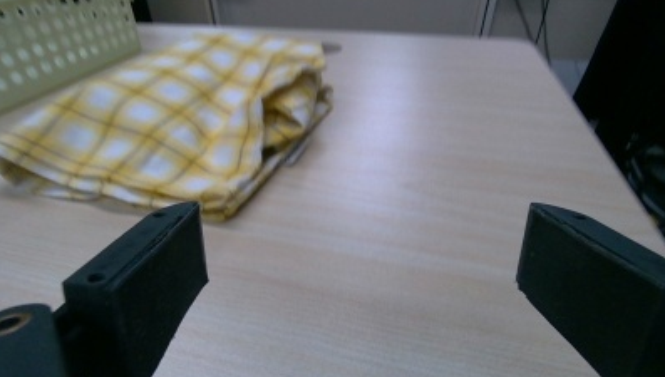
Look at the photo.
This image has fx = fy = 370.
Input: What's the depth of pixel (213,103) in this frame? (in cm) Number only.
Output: 26.2
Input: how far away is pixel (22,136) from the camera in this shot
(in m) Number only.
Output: 0.209
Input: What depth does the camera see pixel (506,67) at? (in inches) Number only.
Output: 15.4
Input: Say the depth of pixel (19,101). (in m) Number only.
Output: 0.321
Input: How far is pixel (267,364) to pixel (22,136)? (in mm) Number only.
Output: 199
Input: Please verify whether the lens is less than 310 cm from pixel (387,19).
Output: Yes.
